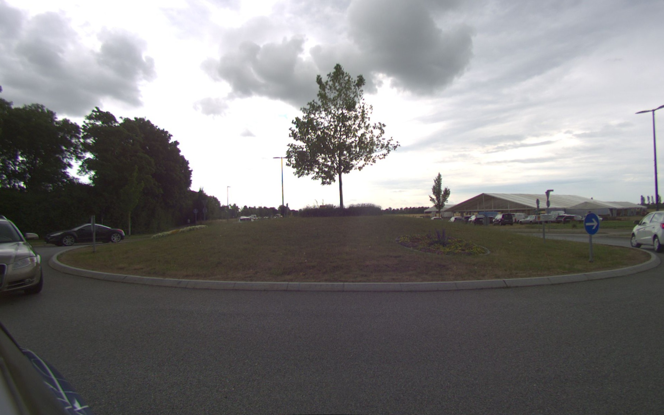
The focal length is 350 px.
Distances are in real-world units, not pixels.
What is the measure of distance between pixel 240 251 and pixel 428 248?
5.19m

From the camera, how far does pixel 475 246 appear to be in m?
10.5

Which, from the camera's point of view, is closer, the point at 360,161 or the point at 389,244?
the point at 389,244

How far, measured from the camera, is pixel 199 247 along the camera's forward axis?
10.5 meters

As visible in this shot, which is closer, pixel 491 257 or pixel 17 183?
pixel 491 257

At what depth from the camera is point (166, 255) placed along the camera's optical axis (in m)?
10.0

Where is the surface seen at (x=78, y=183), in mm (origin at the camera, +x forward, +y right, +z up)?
(33774, -24293, 2149)

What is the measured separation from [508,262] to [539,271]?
954 millimetres

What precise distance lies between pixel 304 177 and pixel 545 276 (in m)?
12.4

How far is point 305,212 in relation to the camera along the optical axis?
672 inches

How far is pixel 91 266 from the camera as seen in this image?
30.3ft

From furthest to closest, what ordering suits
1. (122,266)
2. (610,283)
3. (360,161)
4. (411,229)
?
(360,161)
(411,229)
(122,266)
(610,283)

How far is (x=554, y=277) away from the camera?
698 centimetres

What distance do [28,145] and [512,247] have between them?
40280 millimetres

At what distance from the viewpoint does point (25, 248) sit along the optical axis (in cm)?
672

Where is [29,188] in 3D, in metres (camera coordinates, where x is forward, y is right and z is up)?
(36.34, -31.31, 1.84)

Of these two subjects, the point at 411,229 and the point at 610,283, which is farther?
the point at 411,229

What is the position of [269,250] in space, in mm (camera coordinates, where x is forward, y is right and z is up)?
(9398, -1558, -1173)

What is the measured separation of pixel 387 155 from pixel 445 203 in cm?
2064

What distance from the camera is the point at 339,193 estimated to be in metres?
18.1

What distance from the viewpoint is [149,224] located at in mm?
42500

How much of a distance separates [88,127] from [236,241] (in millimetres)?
37781

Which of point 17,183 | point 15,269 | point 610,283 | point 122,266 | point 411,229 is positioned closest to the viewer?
point 15,269
